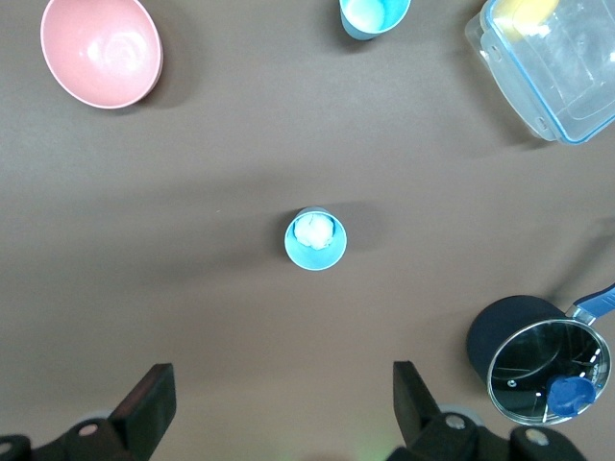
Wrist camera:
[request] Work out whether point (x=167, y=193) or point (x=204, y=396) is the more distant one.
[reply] point (x=204, y=396)
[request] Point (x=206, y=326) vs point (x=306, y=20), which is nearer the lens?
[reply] point (x=306, y=20)
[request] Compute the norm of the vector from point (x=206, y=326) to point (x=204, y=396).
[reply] 13.4cm
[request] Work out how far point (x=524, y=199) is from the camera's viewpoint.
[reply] 53.0cm
